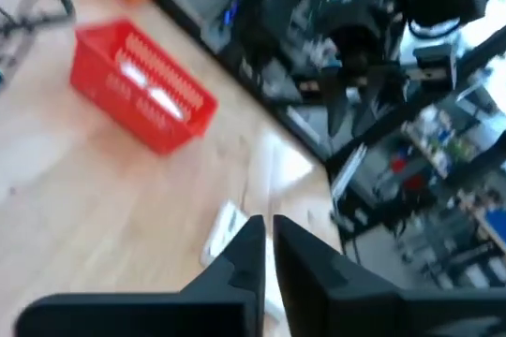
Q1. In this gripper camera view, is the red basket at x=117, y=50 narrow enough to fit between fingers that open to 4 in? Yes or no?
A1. no

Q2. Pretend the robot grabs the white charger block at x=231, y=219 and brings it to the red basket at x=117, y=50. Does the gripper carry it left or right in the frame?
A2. left

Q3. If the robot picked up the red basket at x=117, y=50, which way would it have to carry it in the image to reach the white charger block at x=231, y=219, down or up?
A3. down

